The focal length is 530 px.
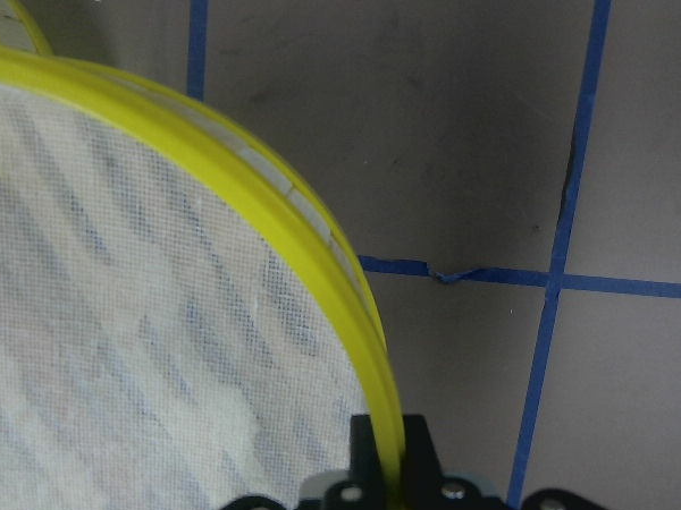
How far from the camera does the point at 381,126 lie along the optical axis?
12.63 inches

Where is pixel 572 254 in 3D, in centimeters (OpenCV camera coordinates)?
(15.0, 0.0, 34.0)

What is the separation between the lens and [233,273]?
15.7 centimetres

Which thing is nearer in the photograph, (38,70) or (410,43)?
(38,70)

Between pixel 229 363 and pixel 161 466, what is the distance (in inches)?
2.09

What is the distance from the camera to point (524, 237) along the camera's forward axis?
337 mm

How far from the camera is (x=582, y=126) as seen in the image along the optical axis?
0.32m

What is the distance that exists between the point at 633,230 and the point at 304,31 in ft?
0.79

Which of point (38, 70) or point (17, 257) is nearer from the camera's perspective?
point (38, 70)

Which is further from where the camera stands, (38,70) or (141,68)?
(141,68)

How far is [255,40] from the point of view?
0.31 meters

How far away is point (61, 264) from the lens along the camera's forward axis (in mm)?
164

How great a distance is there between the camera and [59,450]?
0.19 meters

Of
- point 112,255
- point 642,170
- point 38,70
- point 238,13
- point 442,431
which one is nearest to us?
point 38,70

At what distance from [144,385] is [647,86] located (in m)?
0.33

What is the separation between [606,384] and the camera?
0.36 metres

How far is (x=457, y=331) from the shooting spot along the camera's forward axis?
34.8cm

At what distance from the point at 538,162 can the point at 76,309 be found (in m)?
0.27

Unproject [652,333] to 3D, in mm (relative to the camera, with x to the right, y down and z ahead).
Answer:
(210, 53, 352)

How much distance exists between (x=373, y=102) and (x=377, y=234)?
0.08m

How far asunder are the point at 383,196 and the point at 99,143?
20.9 centimetres

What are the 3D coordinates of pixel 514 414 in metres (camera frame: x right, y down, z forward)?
(0.120, 0.110, 0.362)

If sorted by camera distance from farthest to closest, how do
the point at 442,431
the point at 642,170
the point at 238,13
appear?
the point at 442,431
the point at 642,170
the point at 238,13
